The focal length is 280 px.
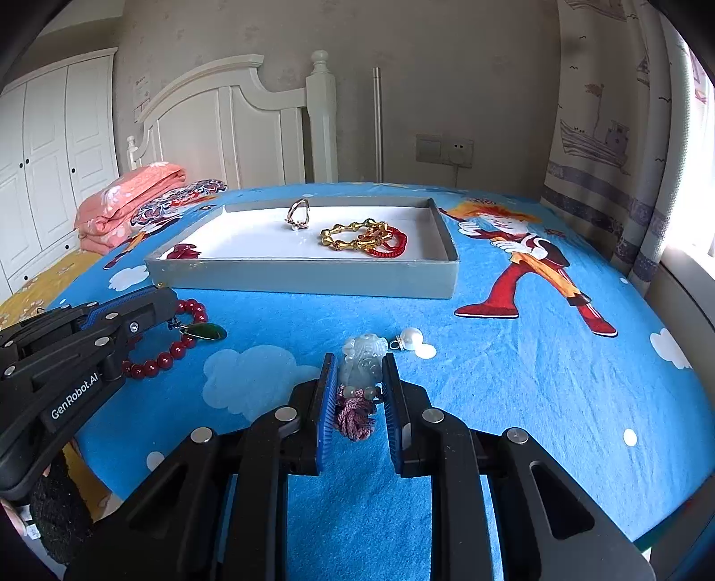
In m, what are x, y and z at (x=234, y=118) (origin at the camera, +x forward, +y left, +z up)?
(0.851, 0.497, 0.704)

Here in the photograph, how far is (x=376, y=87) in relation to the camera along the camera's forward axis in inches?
24.43

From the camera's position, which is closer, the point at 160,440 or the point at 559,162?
the point at 160,440

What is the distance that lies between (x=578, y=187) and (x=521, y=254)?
315mm

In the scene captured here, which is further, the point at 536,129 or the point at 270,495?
the point at 536,129

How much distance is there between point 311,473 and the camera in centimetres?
6.0

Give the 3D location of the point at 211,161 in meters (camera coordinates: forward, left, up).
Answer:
(0.999, 0.662, 0.599)

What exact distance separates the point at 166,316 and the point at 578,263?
1.306 feet

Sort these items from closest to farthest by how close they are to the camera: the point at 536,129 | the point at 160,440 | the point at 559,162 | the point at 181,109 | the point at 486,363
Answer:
the point at 160,440, the point at 486,363, the point at 559,162, the point at 536,129, the point at 181,109

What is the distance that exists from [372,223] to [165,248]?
9.32 inches

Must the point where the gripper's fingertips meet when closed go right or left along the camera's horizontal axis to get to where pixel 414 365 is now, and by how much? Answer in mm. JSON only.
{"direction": "right", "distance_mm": 30}

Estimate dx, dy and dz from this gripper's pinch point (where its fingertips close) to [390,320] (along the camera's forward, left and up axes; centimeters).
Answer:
(5.8, -2.0, 2.0)

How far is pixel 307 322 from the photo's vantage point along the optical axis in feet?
0.621

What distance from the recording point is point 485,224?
13.34 inches

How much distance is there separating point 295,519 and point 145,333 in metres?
0.189

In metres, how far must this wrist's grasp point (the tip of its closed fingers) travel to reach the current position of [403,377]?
0.030

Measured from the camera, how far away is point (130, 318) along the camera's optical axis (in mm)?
103

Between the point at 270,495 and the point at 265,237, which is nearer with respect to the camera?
the point at 270,495

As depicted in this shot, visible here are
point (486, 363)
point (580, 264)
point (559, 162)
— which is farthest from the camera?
point (559, 162)

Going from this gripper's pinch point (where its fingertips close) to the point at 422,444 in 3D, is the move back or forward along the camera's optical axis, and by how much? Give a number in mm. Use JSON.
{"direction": "back", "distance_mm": 63}

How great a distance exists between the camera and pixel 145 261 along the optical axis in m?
0.218

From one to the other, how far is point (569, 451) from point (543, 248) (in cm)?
26.1

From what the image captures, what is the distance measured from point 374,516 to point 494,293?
186 mm

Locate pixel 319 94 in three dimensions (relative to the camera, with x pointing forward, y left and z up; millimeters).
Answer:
(695, 126, 631)

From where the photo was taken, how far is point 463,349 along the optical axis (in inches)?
6.33

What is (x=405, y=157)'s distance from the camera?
0.787 m

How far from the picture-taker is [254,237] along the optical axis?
0.314 metres
